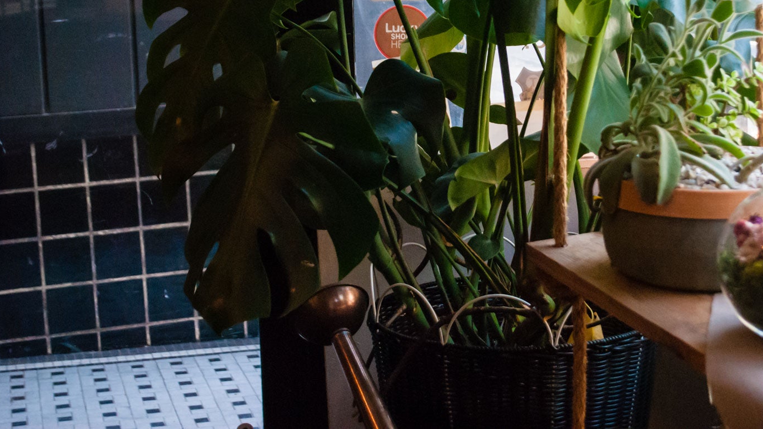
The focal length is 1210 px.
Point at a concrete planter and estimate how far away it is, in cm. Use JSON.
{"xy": [669, 236], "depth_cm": 105.3}
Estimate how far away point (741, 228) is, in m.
0.974
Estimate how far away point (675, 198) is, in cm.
105.4
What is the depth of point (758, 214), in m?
0.971
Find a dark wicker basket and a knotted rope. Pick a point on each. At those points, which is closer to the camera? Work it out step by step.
Dark wicker basket: at (509, 380), depth ≈ 136.4 cm
Knotted rope: at (562, 78), depth ≈ 118.0 cm
Compare the depths: 118.0 < 136.4
Closer: knotted rope
